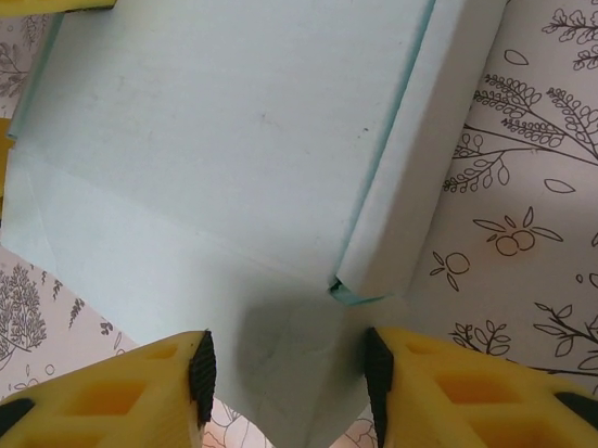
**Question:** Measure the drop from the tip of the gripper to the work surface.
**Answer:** about 3.3 centimeters

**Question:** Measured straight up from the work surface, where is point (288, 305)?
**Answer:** about 3.9 centimeters

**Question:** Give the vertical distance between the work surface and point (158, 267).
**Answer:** about 3.8 centimeters

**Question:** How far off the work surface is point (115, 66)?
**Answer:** about 4.2 centimeters

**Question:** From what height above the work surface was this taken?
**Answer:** about 12.0 centimeters

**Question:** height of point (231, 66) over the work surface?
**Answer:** about 4.2 centimeters

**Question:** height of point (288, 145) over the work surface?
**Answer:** about 4.2 centimeters

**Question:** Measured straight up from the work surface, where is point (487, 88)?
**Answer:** about 0.0 centimeters

